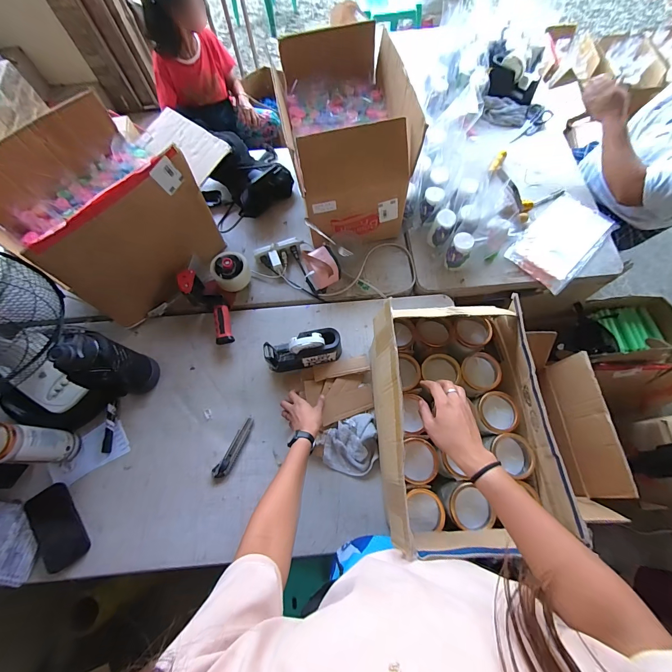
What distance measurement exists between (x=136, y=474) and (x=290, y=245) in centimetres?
71.4

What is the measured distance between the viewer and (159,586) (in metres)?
1.05

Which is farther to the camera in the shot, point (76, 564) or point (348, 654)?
point (76, 564)

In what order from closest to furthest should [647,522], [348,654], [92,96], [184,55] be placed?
1. [348,654]
2. [92,96]
3. [647,522]
4. [184,55]

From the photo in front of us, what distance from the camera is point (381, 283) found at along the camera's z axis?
36.69 inches

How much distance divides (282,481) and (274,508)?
51 mm

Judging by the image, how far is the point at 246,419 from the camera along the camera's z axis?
790mm

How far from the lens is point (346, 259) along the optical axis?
904 mm

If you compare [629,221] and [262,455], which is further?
[629,221]

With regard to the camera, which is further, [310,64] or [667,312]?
[667,312]

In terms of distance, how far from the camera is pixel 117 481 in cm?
76.4

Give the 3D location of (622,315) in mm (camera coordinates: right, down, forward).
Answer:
(1373, -100, 1528)

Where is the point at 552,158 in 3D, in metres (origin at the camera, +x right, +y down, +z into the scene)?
(0.767, -0.631, 1.132)

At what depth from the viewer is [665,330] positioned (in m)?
1.46

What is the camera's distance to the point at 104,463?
2.551 feet

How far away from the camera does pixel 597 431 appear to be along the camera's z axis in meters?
0.82

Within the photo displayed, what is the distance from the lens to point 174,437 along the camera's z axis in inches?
30.65

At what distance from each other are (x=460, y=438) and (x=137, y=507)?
0.73 meters

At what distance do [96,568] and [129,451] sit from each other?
0.789 ft

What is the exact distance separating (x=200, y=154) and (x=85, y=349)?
549 mm

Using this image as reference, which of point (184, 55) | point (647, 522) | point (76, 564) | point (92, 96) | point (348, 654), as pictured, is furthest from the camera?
point (184, 55)

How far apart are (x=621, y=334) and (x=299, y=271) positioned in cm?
157.6

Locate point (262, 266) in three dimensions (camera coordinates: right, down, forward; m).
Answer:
(-0.217, -0.205, 0.937)
